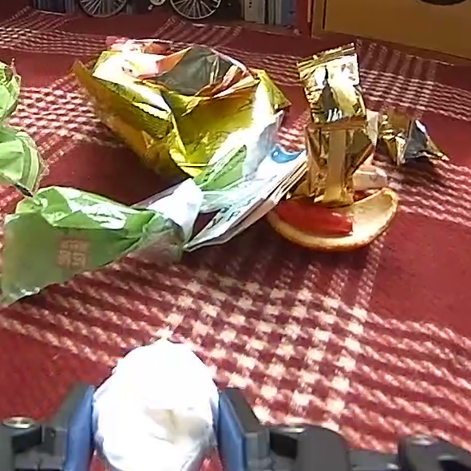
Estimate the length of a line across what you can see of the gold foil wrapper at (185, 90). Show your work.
Real size ≈ 8.6 cm
Endpoints: (114, 131), (237, 61)
Size in pixels = √((237 − 114)² + (131 − 61)²) = 142 px
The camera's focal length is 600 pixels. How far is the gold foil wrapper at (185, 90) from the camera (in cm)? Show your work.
Depth = focal length × real size ÷ size in pixels = 600 × 8.6 ÷ 142 = 36.3 cm
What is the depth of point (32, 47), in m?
0.587
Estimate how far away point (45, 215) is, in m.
0.259
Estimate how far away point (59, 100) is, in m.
0.460
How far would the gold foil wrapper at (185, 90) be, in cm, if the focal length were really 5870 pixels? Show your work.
Depth = focal length × real size ÷ size in pixels = 5870 × 8.6 ÷ 142 = 355.5 cm
